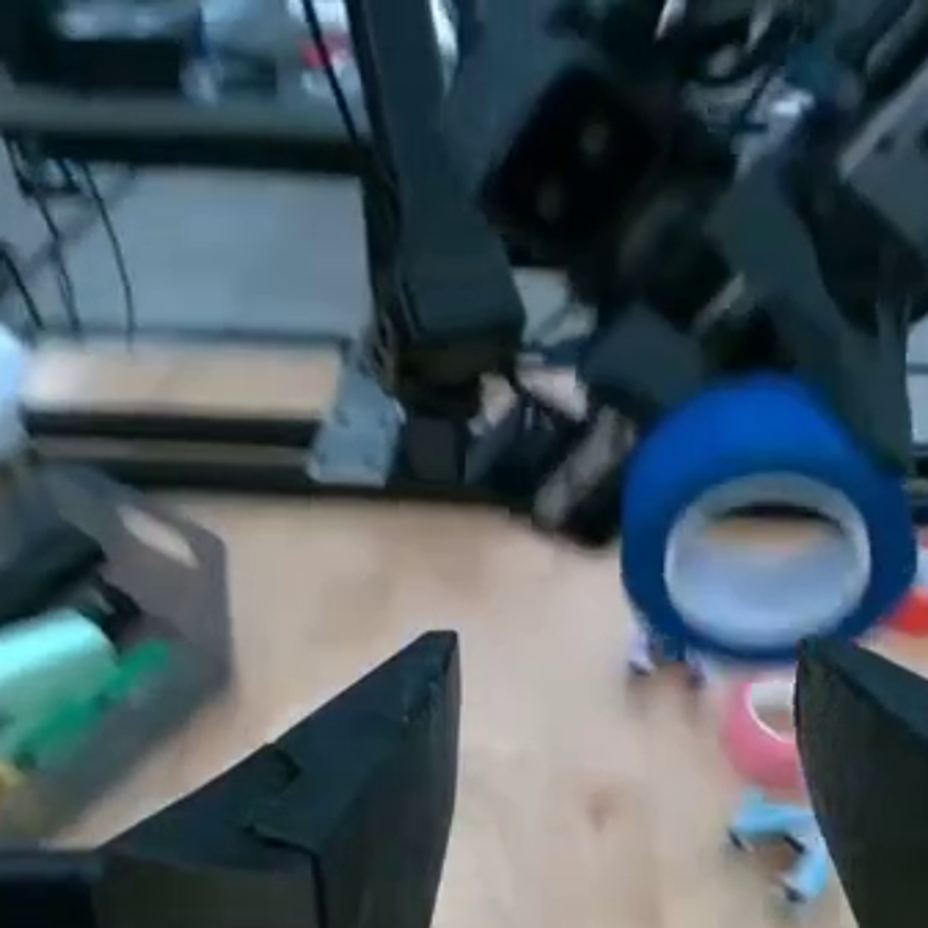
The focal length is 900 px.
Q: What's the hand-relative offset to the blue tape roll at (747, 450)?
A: Right by 2.9 cm; up by 0.7 cm; forward by 6.6 cm.
